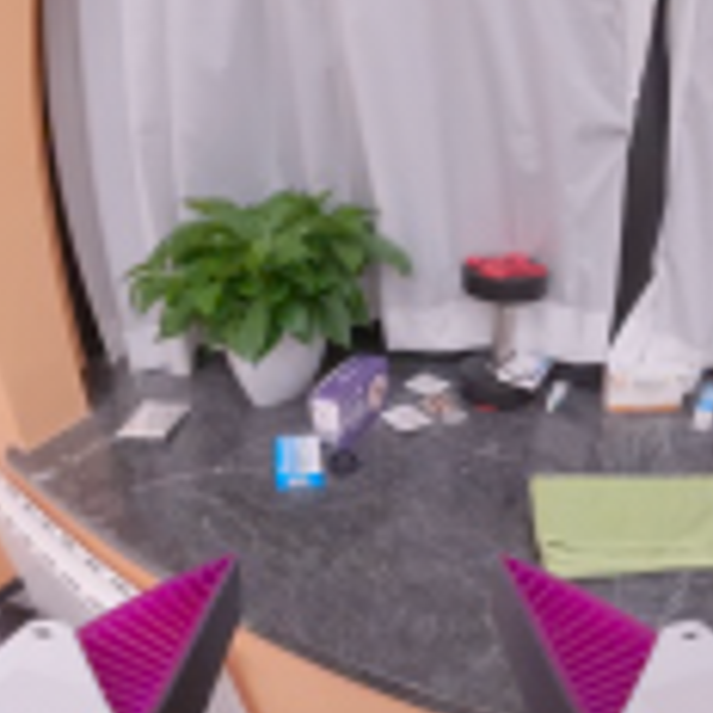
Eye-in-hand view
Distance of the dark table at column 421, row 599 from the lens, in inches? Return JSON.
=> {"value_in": 24.0}
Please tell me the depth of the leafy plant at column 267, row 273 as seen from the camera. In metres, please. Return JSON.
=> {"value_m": 0.835}
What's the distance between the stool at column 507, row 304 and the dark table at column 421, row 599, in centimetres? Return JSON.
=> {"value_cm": 52.9}
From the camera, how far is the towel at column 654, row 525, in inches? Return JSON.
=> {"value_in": 25.4}
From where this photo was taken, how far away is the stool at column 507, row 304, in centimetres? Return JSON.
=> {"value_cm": 91.6}
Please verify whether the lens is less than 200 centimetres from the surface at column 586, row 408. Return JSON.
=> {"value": true}
